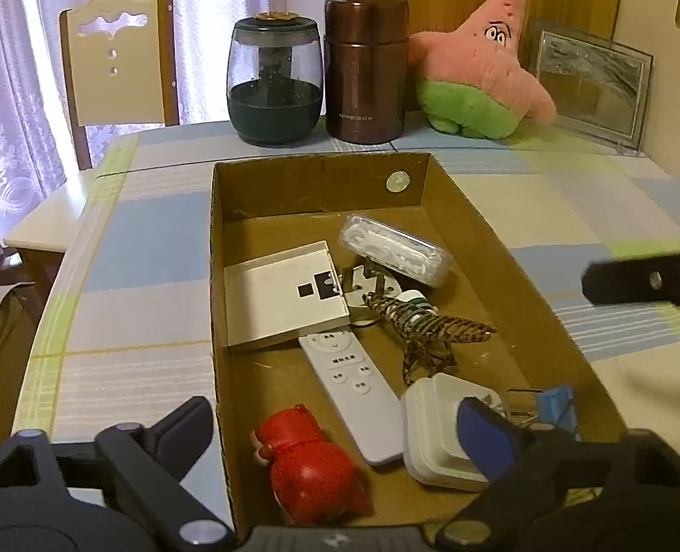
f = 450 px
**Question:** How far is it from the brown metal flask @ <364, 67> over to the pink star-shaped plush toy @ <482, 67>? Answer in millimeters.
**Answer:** Best guess: 153 millimeters.

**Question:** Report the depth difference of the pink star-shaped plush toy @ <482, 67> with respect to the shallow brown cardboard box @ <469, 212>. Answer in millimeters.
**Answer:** That's about 150 millimeters.

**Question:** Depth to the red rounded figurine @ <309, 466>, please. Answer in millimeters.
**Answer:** About 208 millimeters.

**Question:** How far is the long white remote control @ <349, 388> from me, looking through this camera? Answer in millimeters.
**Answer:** Roughly 271 millimeters from the viewpoint.

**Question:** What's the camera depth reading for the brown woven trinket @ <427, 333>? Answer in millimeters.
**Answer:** Approximately 302 millimeters.

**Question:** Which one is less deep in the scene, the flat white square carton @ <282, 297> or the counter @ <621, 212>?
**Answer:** Closer: the flat white square carton

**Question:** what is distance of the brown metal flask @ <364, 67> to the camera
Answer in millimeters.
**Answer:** 512 millimeters, roughly.

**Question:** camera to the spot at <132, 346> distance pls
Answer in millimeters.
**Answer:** Its depth is about 308 millimeters.

